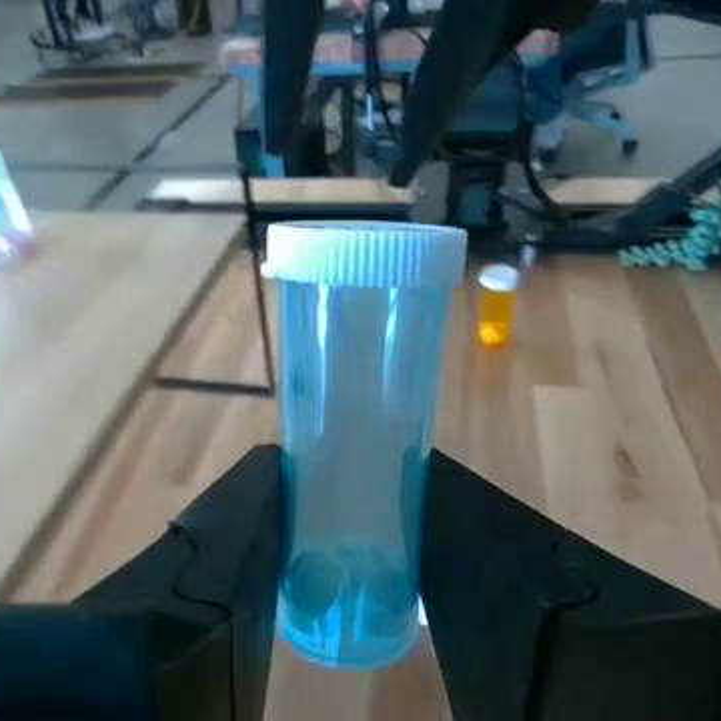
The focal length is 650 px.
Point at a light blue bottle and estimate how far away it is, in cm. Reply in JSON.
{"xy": [365, 273], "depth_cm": 8.5}
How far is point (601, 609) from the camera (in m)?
0.058
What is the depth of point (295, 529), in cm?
9.6
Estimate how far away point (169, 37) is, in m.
5.309
